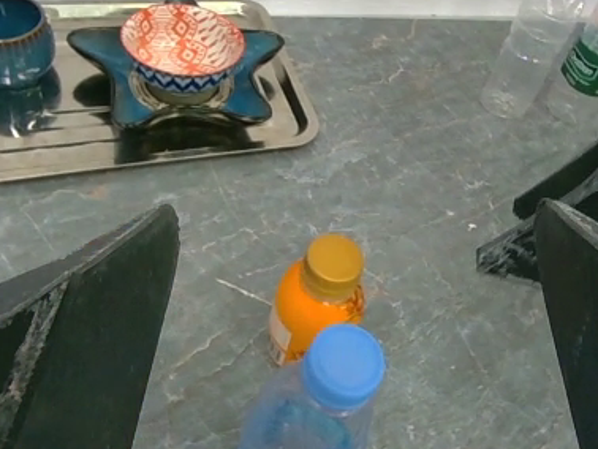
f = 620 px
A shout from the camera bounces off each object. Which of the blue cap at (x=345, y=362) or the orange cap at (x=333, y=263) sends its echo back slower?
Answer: the orange cap
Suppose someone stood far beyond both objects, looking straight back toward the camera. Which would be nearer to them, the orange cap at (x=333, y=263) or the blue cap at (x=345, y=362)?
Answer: the orange cap
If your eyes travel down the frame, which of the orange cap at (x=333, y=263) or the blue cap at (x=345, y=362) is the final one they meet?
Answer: the blue cap
